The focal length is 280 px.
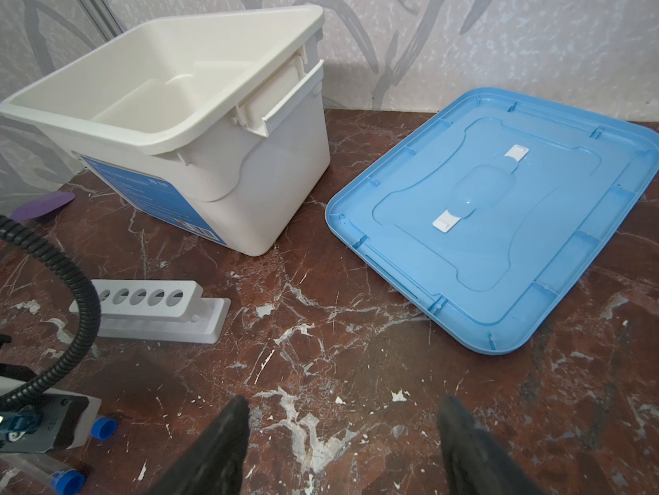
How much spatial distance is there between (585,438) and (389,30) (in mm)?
504

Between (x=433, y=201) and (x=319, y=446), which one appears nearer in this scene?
(x=319, y=446)

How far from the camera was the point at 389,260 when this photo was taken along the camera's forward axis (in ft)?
0.973

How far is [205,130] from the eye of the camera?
20.6 cm

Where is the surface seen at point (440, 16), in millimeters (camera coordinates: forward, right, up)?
(385, 157, 302)

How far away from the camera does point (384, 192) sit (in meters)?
0.355

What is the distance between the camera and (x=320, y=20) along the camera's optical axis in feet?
0.914

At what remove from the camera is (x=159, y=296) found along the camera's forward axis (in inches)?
11.62

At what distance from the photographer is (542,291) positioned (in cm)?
24.4

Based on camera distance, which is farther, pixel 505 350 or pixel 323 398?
pixel 323 398

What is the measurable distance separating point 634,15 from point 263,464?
22.87 inches

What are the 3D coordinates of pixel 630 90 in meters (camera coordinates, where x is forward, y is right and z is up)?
(0.352, 0.398, 0.193)

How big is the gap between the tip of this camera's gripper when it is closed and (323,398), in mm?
164

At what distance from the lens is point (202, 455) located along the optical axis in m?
0.069

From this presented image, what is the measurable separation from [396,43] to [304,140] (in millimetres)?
245

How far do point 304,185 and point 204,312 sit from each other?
0.183 meters

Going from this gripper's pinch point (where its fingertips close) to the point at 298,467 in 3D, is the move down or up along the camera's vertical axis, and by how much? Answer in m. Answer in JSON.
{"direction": "down", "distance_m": 0.110}

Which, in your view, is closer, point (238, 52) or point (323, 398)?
point (323, 398)

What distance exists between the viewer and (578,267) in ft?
0.809

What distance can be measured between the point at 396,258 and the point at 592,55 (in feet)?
1.188

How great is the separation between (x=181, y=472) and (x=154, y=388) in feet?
0.890

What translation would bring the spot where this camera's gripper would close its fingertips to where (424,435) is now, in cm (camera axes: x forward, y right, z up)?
(11.6, 7.1, -8.4)

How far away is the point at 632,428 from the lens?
18.5 centimetres

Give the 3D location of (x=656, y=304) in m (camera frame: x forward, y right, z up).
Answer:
(0.223, 0.276, -0.044)

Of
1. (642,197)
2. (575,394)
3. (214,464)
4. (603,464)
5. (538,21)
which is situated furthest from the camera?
(538,21)

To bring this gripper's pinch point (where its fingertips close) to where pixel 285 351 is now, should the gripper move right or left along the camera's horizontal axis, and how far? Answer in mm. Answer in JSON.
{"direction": "left", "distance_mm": 45}

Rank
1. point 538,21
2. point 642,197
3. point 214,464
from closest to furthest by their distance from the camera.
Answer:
point 214,464 < point 642,197 < point 538,21
